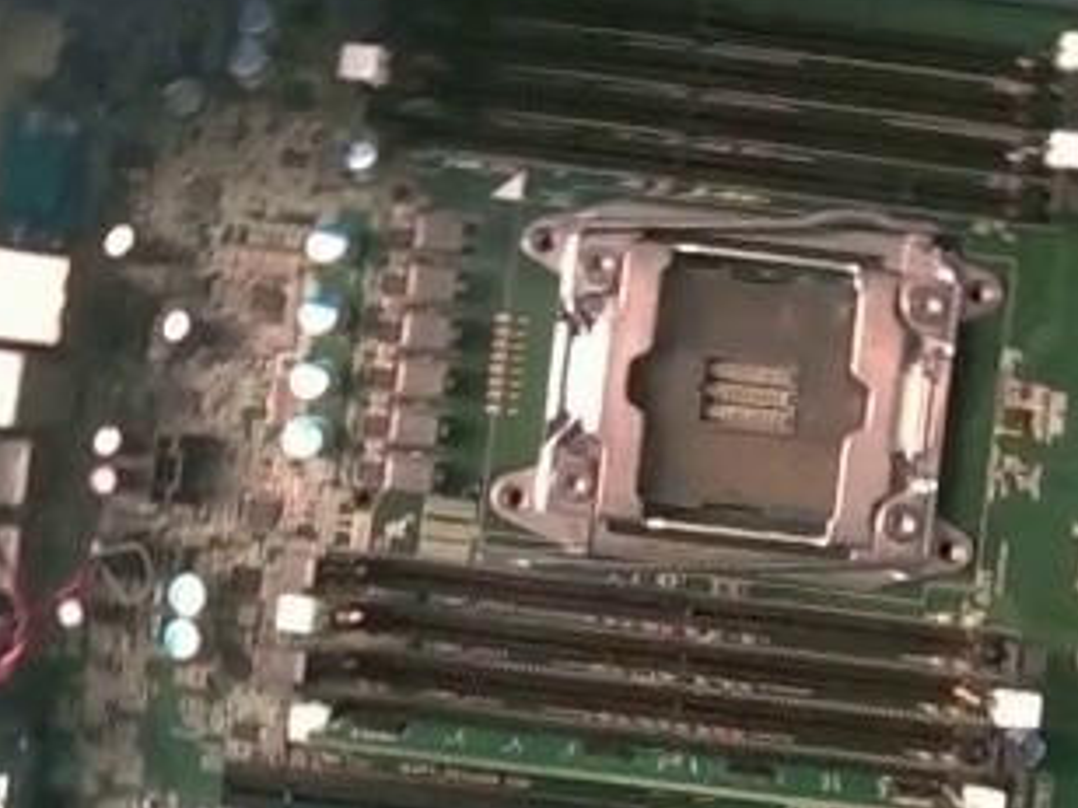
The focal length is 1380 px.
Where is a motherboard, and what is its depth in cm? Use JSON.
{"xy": [663, 435], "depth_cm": 29.8}
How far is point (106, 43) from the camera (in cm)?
30.3
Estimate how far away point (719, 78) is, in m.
0.299
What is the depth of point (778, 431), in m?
0.297
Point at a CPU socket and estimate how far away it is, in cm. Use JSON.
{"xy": [747, 372], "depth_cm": 29.8}
